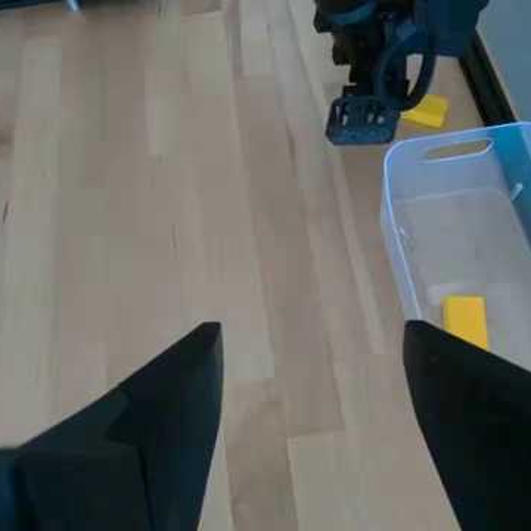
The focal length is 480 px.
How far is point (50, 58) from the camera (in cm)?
54.0
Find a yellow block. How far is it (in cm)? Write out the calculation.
Pixel: (462, 309)
Edges: (444, 323), (486, 323)
Size in pixels = 486 − 444 = 42 px
Real size ≈ 3.3 cm
Depth = focal length × real size ÷ size in pixels = 480 × 3.3 ÷ 42 = 37.7 cm
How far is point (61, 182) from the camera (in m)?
0.476
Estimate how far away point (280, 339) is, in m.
0.404
